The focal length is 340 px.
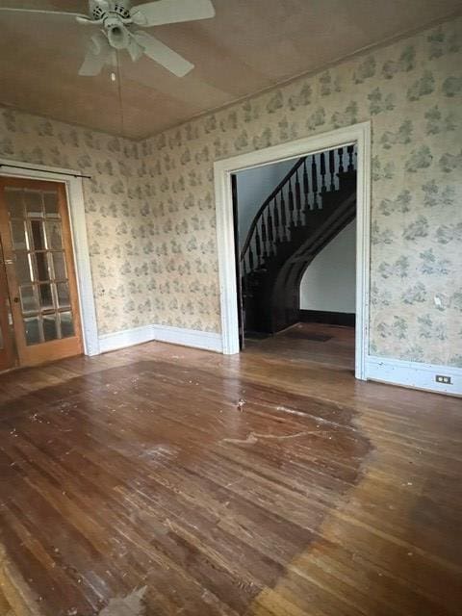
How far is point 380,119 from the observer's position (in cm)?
287

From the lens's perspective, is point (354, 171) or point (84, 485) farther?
point (354, 171)

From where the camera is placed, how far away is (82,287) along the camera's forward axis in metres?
4.41

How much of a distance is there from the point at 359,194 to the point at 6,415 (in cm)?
357

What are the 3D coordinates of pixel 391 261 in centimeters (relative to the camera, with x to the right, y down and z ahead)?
(139, -40, 298)

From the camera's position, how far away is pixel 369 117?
292 centimetres

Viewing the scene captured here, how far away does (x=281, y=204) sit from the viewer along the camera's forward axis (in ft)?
16.6

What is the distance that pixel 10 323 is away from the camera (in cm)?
395

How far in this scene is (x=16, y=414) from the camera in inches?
114

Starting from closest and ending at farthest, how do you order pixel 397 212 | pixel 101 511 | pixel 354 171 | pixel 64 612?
pixel 64 612 < pixel 101 511 < pixel 397 212 < pixel 354 171

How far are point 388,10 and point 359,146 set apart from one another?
0.90 m

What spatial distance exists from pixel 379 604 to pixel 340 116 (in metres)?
3.34

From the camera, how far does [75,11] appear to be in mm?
2256

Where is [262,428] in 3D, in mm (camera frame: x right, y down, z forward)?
(224, 865, 2469)

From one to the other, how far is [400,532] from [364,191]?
100 inches

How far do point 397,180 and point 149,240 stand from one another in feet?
10.9

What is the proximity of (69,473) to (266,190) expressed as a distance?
5486 mm

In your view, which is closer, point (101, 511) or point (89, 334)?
point (101, 511)

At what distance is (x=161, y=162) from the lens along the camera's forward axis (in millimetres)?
4594

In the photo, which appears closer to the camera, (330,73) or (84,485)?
(84,485)

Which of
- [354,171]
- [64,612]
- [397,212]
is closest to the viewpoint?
[64,612]

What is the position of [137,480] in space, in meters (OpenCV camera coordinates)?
(-0.54, 0.99, 1.96)

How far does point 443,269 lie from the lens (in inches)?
109
